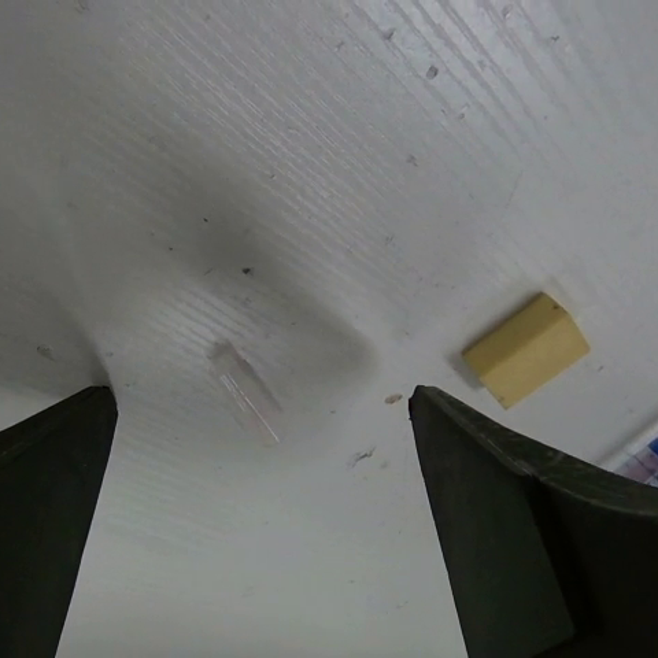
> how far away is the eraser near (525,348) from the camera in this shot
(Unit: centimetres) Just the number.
16.0
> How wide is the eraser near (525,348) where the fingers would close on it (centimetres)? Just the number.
3.2
